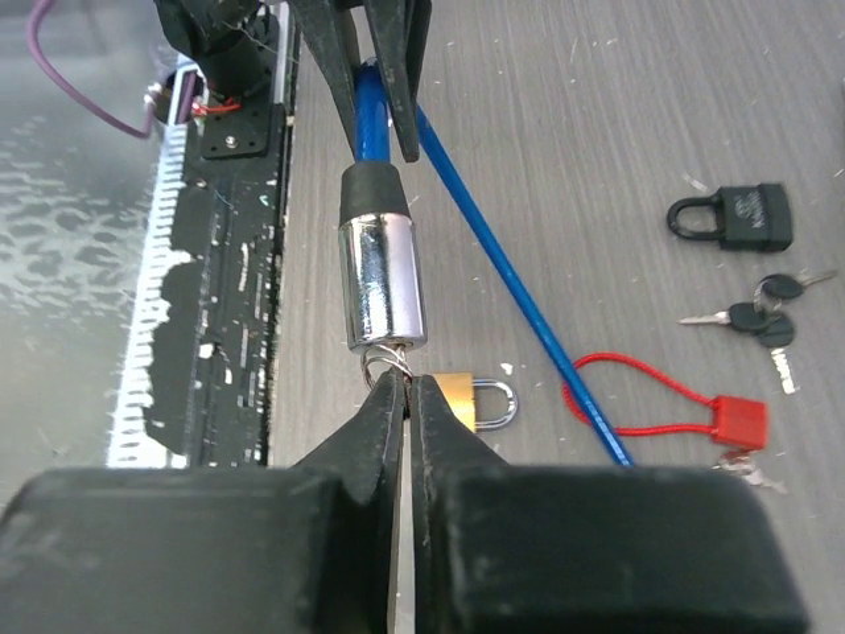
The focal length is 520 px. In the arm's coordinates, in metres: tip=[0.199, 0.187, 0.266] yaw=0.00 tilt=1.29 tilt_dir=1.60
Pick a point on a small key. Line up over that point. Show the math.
Small key: pixel (743, 317)
Spot straight below the gripper: (444, 487)
Gap right in the image: about 0.233 m
Gap up in the image: about 0.120 m
Image right, in the arm's axes = (cos(yaw), sin(yaw)) = (cos(0.00), sin(0.00)) = (1.000, 0.000)
Image up, in the arm's axes = (-sin(yaw), cos(yaw)) = (0.000, 1.000)
Move = gap right * image right + gap up * image up = 0.233 * (1.000, 0.000) + 0.120 * (0.000, 1.000) = (0.233, 0.120) m
Goal = tip + move = (0.199, 0.187) + (0.233, 0.120) = (0.432, 0.307) m
Length of the move = sqrt(0.233^2 + 0.120^2) = 0.262 m
Lined up before moving (within 0.02 m)? 0.262 >= 0.02, so no
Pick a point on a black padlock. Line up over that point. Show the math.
Black padlock: pixel (753, 214)
Spot straight below the gripper: (444, 487)
Gap right in the image: about 0.252 m
Gap up in the image: about 0.202 m
Image right, in the arm's axes = (cos(yaw), sin(yaw)) = (cos(0.00), sin(0.00)) = (1.000, 0.000)
Image up, in the arm's axes = (-sin(yaw), cos(yaw)) = (0.000, 1.000)
Move = gap right * image right + gap up * image up = 0.252 * (1.000, 0.000) + 0.202 * (0.000, 1.000) = (0.252, 0.202) m
Goal = tip + move = (0.199, 0.187) + (0.252, 0.202) = (0.451, 0.389) m
Length of the move = sqrt(0.252^2 + 0.202^2) = 0.323 m
Lined up before moving (within 0.02 m)? 0.323 >= 0.02, so no
